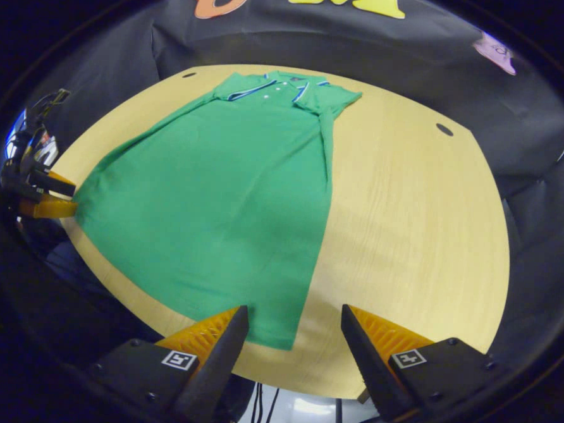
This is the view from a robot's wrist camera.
Prompt: Which is the more faraway one, the spot at pixel <271, 172> or the spot at pixel <375, 245>?
Response: The spot at pixel <271, 172>

Prompt: For this image, is the spot at pixel <392, 134> less than 70 centimetres away from the camera? Yes or no?
Response: Yes

Prompt: Say the depth of the spot at pixel <310, 258>.
Response: Roughly 18.2 centimetres

Prompt: camera to the spot at pixel <432, 303> distance pls
Response: Roughly 14.9 centimetres

